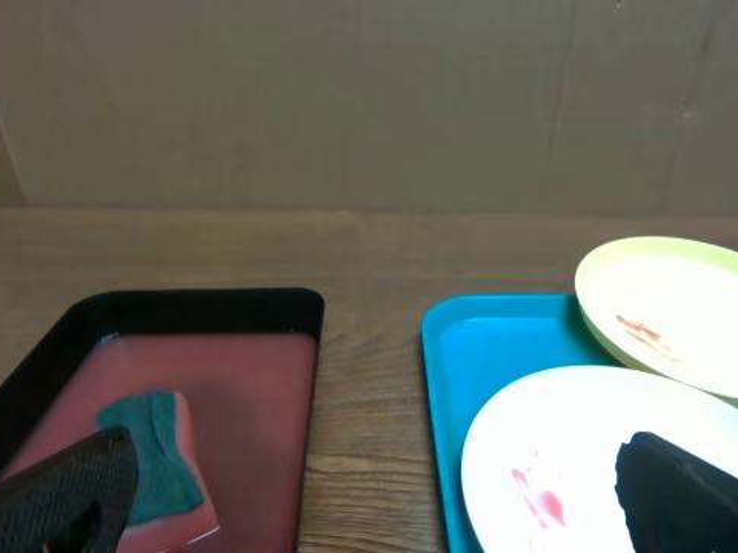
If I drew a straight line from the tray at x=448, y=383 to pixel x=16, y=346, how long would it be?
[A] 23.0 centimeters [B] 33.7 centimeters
[B] 33.7 centimeters
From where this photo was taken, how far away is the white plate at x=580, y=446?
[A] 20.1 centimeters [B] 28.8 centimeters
[B] 28.8 centimeters
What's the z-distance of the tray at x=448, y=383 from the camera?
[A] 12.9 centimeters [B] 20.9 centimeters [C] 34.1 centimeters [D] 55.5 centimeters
[C] 34.1 centimeters
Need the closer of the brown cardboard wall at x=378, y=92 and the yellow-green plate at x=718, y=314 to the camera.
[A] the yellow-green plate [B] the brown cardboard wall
[A] the yellow-green plate
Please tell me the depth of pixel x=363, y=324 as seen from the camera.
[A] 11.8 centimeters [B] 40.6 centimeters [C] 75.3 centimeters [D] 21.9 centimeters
[B] 40.6 centimeters
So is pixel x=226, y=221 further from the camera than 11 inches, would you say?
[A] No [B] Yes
[B] Yes
